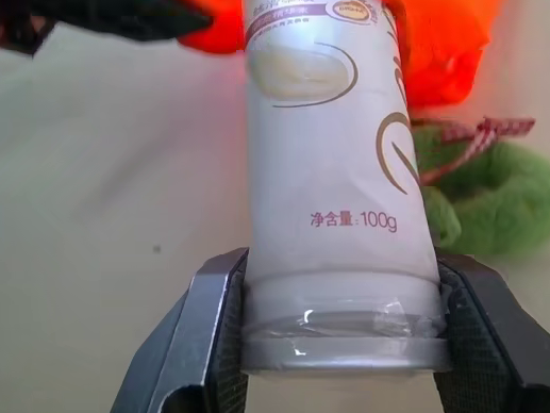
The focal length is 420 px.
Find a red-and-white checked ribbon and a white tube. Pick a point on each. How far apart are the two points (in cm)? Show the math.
Red-and-white checked ribbon: pixel (492, 130), depth: about 15.2 cm
White tube: pixel (343, 277), depth: about 7.1 cm
Offset across the image: about 7.7 cm
Depth offset = 15.2 - 7.1 = 8.1 cm
Straight-line distance = sqrt(offset across the image^2 + depth offset^2) = sqrt(7.7^2 + 8.1^2) = 11.2 cm
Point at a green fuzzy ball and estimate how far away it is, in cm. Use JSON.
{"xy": [503, 202], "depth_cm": 13.8}
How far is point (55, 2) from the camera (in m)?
0.155
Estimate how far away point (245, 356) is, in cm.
7.2
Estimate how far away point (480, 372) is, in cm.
6.4
